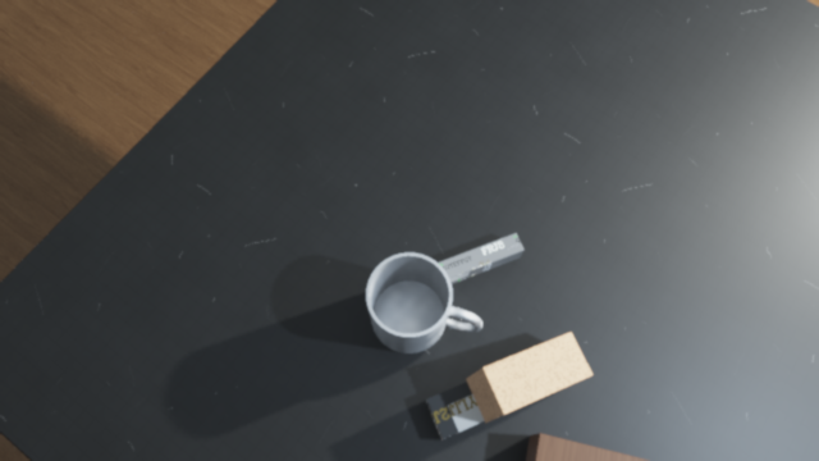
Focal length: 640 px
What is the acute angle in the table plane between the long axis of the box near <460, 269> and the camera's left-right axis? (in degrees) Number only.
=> 22
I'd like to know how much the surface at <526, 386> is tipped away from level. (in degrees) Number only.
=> 16
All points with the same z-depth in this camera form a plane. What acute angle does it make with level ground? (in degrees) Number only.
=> 20
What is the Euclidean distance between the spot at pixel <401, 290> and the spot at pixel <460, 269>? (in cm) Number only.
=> 7.2
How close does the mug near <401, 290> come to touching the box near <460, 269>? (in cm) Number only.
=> 0.9
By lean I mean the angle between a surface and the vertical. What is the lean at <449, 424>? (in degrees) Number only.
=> 90
